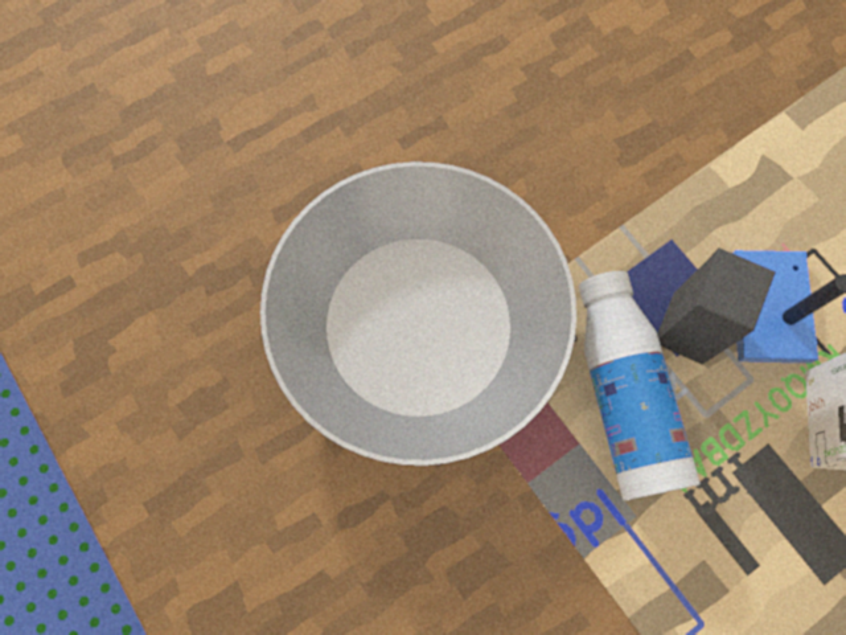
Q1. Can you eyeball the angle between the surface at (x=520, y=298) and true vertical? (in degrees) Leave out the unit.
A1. 38

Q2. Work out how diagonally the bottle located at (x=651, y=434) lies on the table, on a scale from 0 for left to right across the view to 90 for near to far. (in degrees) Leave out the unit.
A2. 79

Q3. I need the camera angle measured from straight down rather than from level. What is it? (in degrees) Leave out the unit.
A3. 16

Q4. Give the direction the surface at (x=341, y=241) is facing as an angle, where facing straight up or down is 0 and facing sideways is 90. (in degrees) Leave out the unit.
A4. 52

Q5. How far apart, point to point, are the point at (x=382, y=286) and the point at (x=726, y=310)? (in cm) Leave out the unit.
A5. 20

